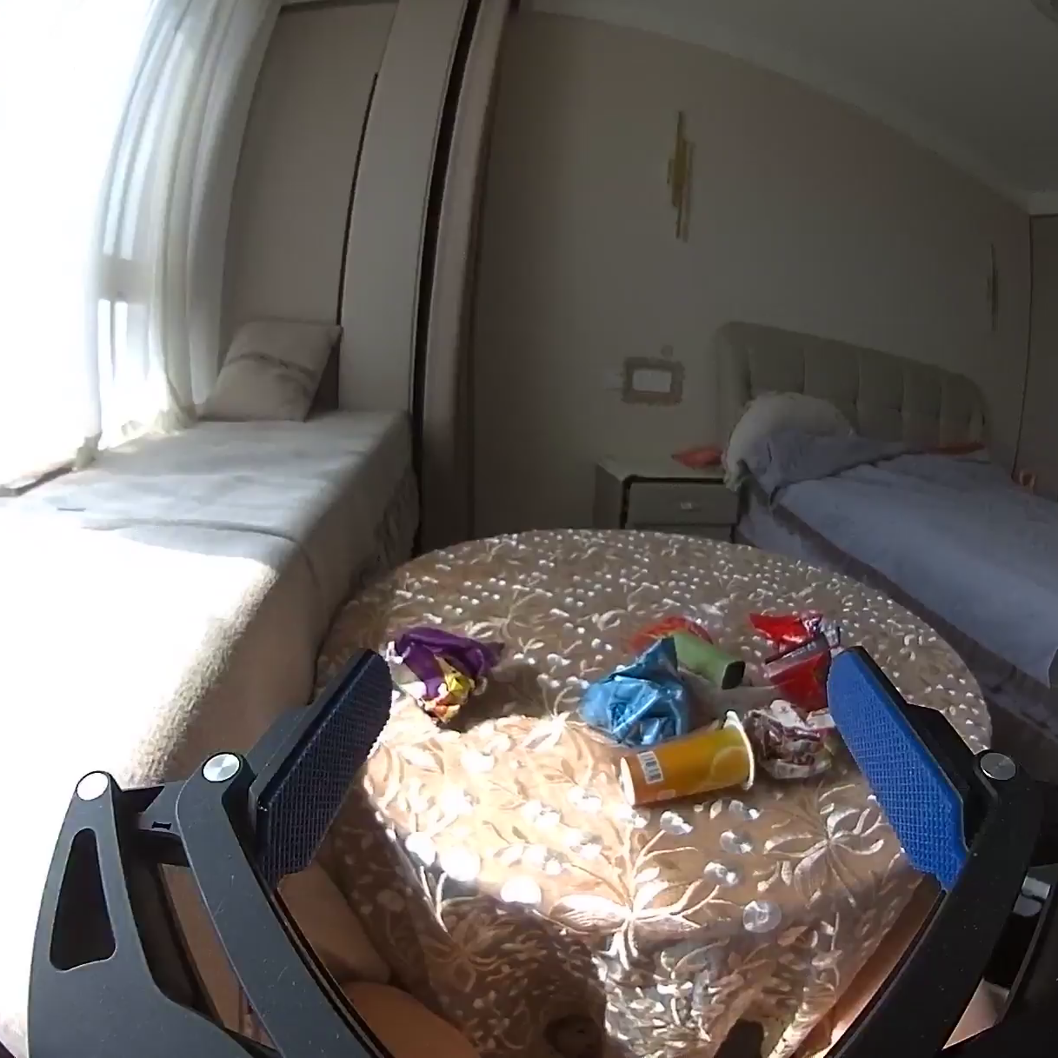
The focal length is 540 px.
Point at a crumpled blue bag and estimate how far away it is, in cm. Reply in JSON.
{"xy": [636, 701], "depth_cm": 39.0}
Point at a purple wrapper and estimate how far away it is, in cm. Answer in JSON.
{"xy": [444, 668], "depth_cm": 42.7}
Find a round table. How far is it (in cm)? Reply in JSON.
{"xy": [568, 867], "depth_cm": 28.2}
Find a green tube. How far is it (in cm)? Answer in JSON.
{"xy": [703, 661], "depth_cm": 42.9}
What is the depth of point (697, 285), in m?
2.123
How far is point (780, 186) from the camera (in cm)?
207.4
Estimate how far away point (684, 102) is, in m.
1.851
